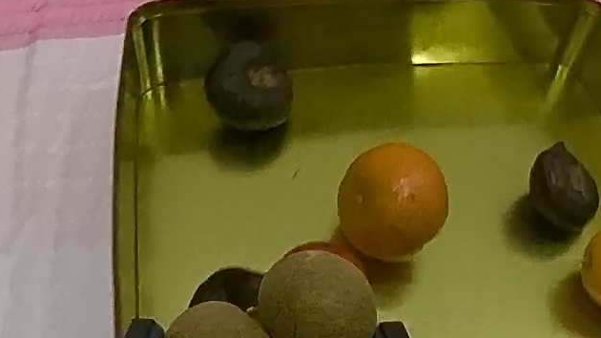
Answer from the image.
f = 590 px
If a spotlight sweeping sideways lit the orange near <391, 197> first and then the dark wrinkled fruit near <248, 85>, which way was it moving, left or right?
Left
If the image were rotated by four quarter turns, would the gold tin tray near <476, 76> sit on the left or right?
Right
Between the claim that the orange near <391, 197> is further left than the dark wrinkled fruit near <248, 85> and the claim that the dark wrinkled fruit near <248, 85> is further left than the orange near <391, 197>, which is correct, the first claim or the second claim?
The second claim
Which way should the camera turn, right or left, for the gold tin tray near <476, 76> to leave the frame before whatever is at the centre of the current view does?
Left
